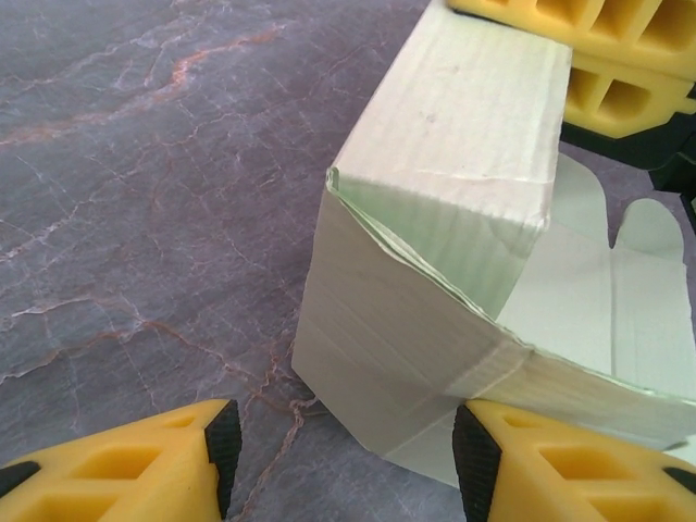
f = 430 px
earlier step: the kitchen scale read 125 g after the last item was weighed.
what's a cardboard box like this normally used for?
holding or packaging things

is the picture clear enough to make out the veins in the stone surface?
yes, the veins show up clearly.

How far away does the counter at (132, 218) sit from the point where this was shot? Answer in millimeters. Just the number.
177

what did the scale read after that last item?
it read 125 g.

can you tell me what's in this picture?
yellow gripper fingers with dark tips are near an open, pale cardboard box on a grey veined stone surface, with more yellow and dark gripper-like parts at the upper right.

